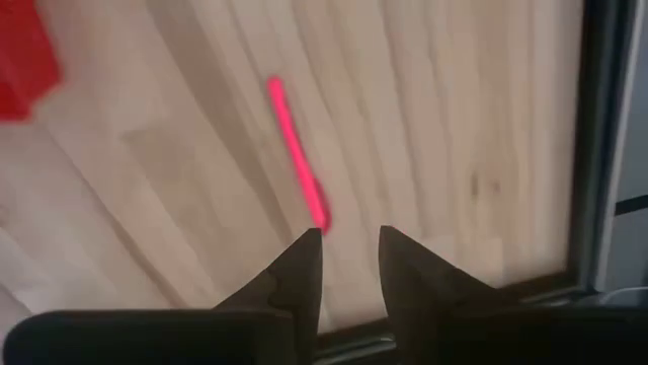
How far forward is the pink marker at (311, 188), measured from the fingertips along where the gripper points in mm?
Answer: 154
Work out how far left or right the pink marker is from the claw. [mm] Use signs: + is right.
Answer: -19
